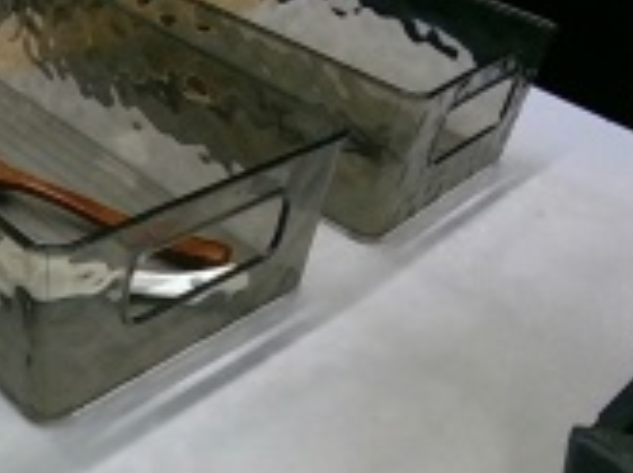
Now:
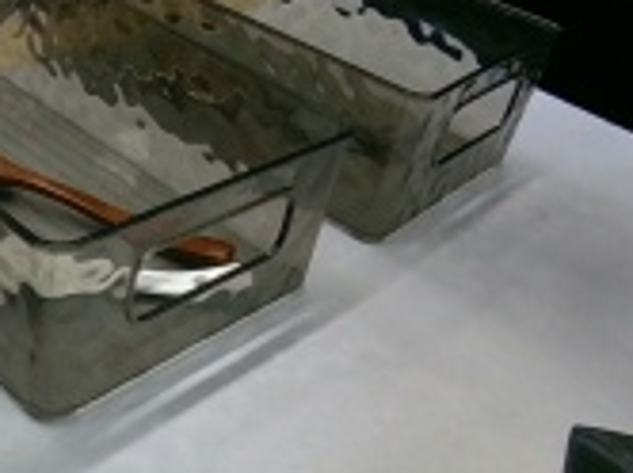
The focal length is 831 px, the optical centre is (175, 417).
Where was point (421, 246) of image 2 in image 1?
[417, 244]
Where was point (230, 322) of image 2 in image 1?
[227, 323]
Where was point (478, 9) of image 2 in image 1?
[475, 8]
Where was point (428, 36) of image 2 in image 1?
[425, 35]
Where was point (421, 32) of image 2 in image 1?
[417, 32]
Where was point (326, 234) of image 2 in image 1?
[322, 234]
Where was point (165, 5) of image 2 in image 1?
[161, 7]
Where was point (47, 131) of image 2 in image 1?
[44, 134]
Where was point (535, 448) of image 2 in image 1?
[535, 447]
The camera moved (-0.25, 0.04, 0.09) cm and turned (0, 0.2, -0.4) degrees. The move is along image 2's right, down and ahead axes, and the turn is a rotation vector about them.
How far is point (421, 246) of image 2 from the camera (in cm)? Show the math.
In image 1: (417, 244)
Lens distortion: small
Corrected for the turn = (417, 244) rotated by (0, -0.2, 0.4) degrees = (415, 246)
Parallax in x = 415 - 421 = -6 px, too small to triangulate
Depth by eye ≈ 41.4 cm
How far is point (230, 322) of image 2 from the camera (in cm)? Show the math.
In image 1: (227, 323)
Lens distortion: small
Corrected for the turn = (227, 323) rotated by (0, -0.2, 0.4) degrees = (225, 323)
Parallax in x = 225 - 230 = -5 px, too small to triangulate
Depth by eye ≈ 34.4 cm
